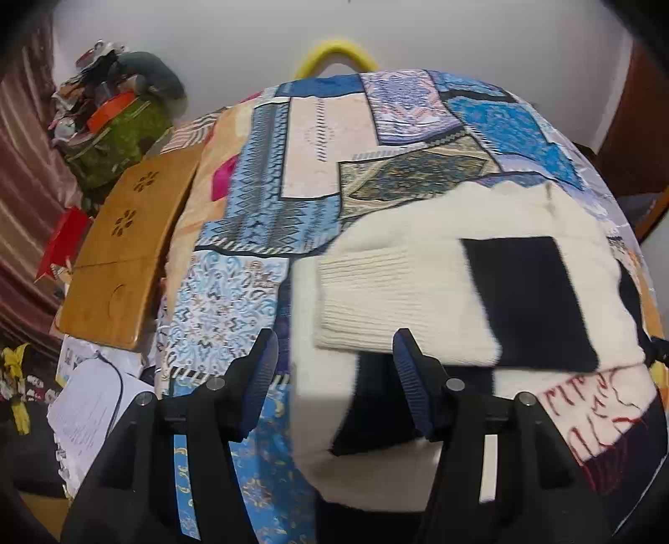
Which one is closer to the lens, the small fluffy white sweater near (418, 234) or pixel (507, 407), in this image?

pixel (507, 407)

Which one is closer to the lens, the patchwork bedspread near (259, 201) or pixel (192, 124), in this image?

the patchwork bedspread near (259, 201)

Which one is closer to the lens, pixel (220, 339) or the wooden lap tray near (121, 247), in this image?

pixel (220, 339)

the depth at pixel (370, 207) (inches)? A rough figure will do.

12 in

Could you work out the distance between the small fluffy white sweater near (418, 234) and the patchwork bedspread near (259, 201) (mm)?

259 mm

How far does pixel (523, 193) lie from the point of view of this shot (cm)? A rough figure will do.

22 cm

